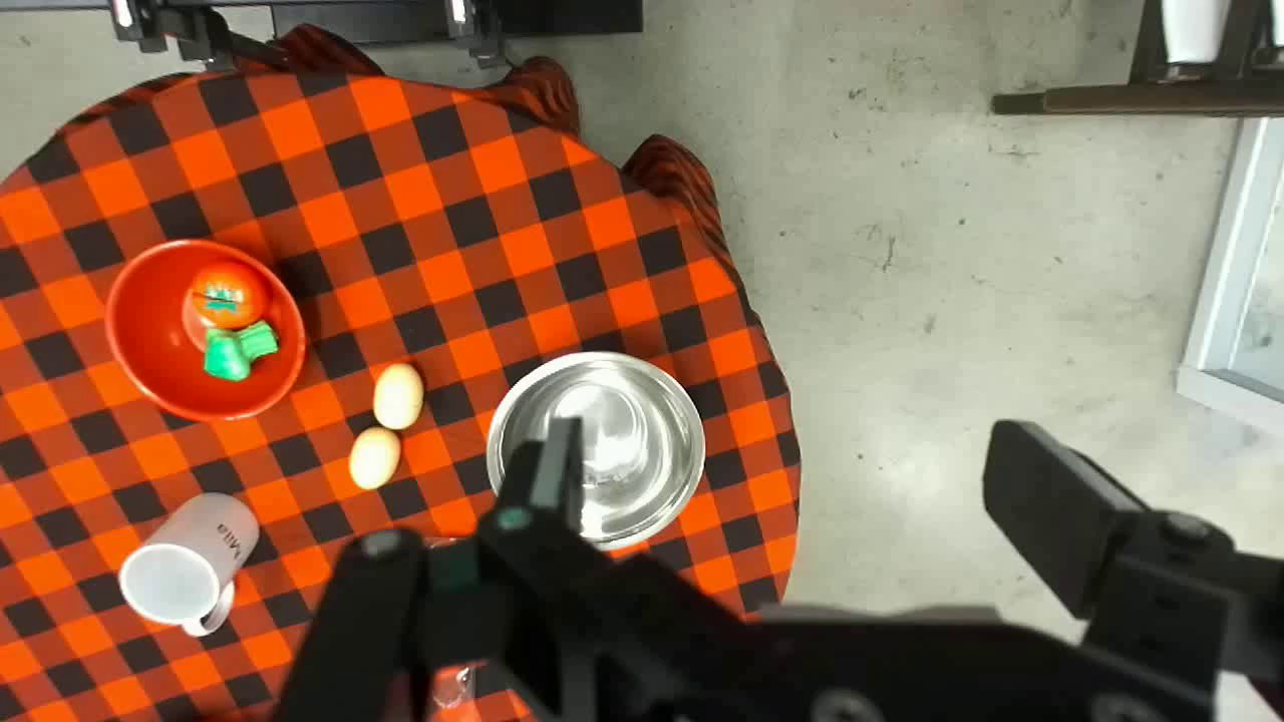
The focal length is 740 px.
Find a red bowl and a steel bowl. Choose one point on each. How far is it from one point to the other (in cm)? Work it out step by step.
Red bowl: pixel (159, 347), depth: about 66.0 cm
Steel bowl: pixel (651, 430), depth: about 70.0 cm
Difference in the image plane: about 44.7 cm
Depth difference = 70.0 - 66.0 = 4.0 cm
Straight-line distance = sqrt(difference in the image plane^2 + depth difference^2) = sqrt(44.7^2 + 4.0^2) = 44.9 cm
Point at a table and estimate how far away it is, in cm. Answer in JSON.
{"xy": [747, 422], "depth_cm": 74.8}
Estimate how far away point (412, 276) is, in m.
0.681
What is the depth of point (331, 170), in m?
0.648
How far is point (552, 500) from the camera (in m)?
0.124
